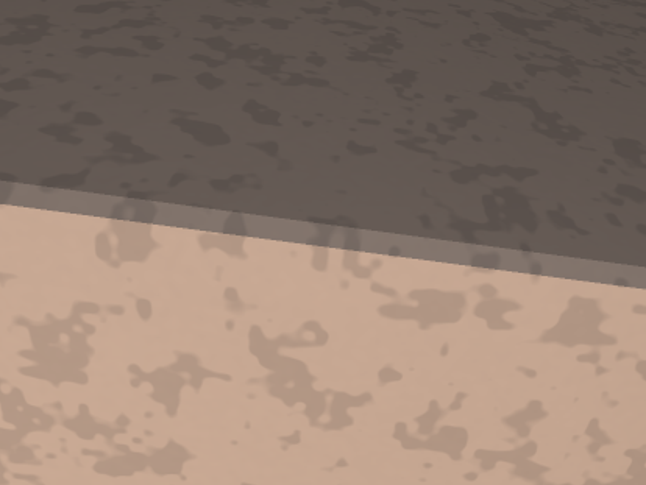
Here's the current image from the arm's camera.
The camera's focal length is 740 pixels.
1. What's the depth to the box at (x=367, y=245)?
3.7 cm or so.
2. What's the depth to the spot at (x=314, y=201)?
3.8 cm or so.
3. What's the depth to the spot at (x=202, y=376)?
4.2 cm or so.
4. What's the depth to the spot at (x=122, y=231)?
3.7 cm or so.
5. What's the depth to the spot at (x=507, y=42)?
6.3 cm or so.
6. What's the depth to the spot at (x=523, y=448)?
4.4 cm or so.
